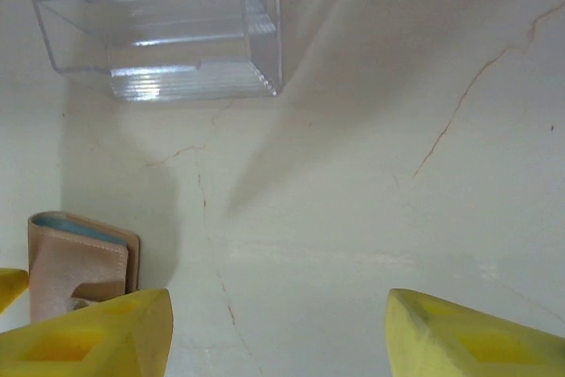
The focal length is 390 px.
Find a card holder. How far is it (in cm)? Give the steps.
Location: (84, 259)
Endpoints: (29, 267), (139, 264)
Apparent size = √((139 - 29)² + (267 - 264)²) = 110 px
Real size ≈ 7.6 cm
Distance = focal length · real size / apparent size = 390 · 7.6 / 110 = 26.9 cm
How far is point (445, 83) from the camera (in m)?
0.187
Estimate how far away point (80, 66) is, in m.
0.238
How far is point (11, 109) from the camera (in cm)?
26.0
